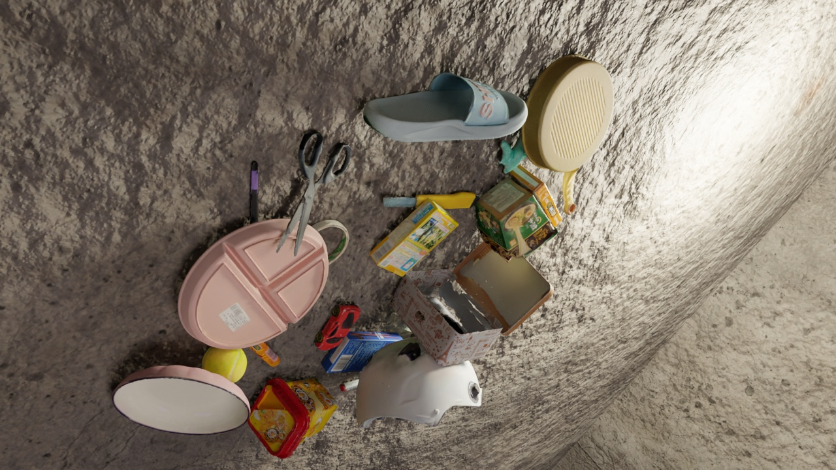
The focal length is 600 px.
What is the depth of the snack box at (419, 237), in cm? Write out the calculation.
Edges: (382, 268), (444, 209)
Actual size ≈ 14.5 cm
Size in the image = sqrt((444 - 382)^2 + (268 - 209)^2) = 86 px
Distance = focal length * actual size / size in the image = 600 * 14.5 / 86 = 101.2 cm
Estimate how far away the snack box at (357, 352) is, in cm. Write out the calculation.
Edges: (323, 367), (402, 338)
Actual size ≈ 16.5 cm
Size in the image = sqrt((402 - 323)^2 + (367 - 338)^2) = 84 px
Distance = focal length * actual size / size in the image = 600 * 16.5 / 84 = 117.9 cm
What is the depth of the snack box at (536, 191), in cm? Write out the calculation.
Edges: (517, 166), (562, 220)
Actual size ≈ 13.2 cm
Size in the image = sqrt((562 - 517)^2 + (220 - 166)^2) = 70 px
Distance = focal length * actual size / size in the image = 600 * 13.2 / 70 = 113.1 cm
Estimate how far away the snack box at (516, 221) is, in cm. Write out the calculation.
Edges: (490, 188), (532, 251)
Actual size ≈ 13.9 cm
Size in the image = sqrt((532 - 490)^2 + (251 - 188)^2) = 76 px
Distance = focal length * actual size / size in the image = 600 * 13.9 / 76 = 109.7 cm
